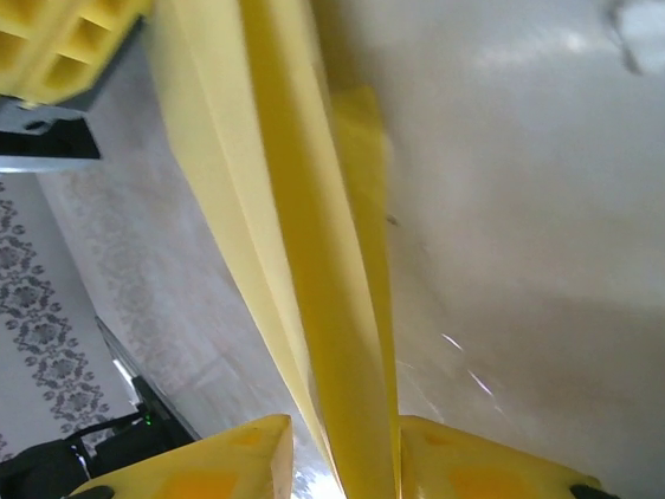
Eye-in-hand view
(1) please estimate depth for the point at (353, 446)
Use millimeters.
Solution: 86 mm.
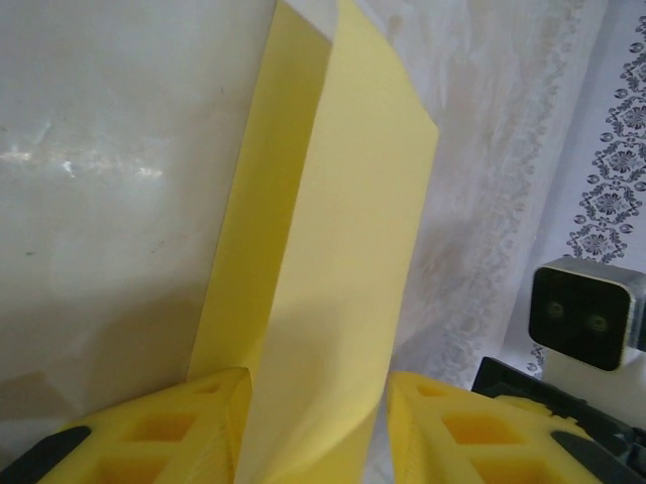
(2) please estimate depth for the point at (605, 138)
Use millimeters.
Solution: 547 mm.
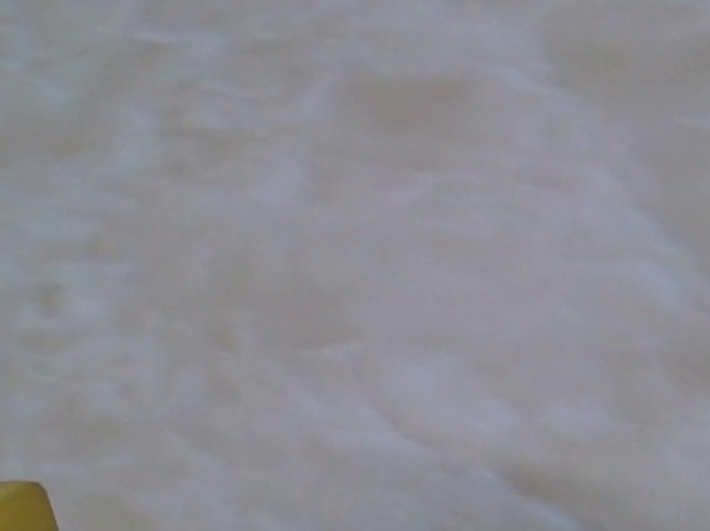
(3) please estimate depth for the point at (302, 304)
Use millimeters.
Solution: 235 mm.
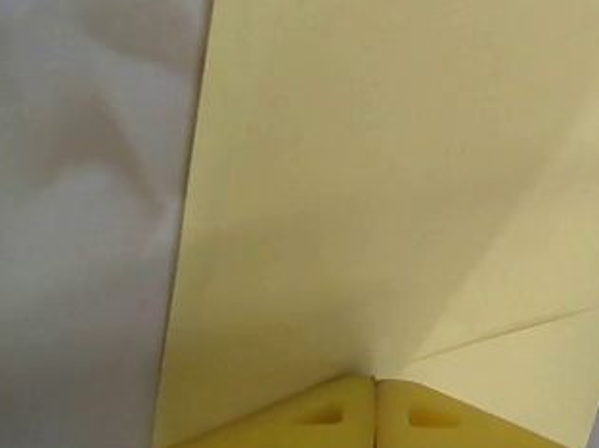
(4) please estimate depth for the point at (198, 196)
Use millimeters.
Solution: 68 mm.
